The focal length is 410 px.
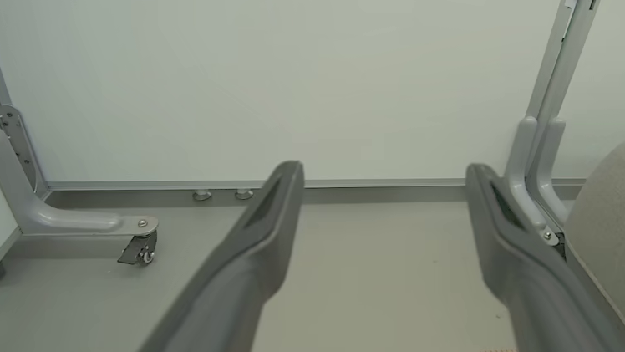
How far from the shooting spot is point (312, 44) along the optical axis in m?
0.71

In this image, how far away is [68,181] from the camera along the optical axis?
0.85 metres

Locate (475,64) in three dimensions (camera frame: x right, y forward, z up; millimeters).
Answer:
(311, 740, 214)

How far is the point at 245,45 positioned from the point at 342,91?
0.19m

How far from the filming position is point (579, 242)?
63.5 centimetres

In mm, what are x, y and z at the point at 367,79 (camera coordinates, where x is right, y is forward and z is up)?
(103, 751, 181)

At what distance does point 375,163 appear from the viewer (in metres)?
0.86

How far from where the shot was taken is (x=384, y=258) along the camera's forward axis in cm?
79.9

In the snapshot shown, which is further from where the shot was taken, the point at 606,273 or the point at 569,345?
the point at 606,273

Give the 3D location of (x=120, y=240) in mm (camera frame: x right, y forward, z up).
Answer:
(-333, 776, -112)

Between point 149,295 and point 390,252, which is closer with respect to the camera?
point 149,295

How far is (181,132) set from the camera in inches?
31.46

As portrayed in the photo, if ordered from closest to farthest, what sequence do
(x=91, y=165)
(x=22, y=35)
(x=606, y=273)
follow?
(x=606, y=273) → (x=22, y=35) → (x=91, y=165)

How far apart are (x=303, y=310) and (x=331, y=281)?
0.254 ft

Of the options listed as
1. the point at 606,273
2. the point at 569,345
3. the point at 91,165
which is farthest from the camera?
the point at 91,165

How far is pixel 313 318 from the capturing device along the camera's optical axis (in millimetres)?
693

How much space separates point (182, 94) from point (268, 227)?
2.365ft

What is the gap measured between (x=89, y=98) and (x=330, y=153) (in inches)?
17.24

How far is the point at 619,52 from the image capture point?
2.391 feet

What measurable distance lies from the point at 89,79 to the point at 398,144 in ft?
1.87

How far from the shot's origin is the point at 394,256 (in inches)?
31.57

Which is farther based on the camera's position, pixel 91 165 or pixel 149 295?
pixel 91 165

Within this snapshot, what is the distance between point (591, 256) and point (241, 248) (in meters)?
0.70
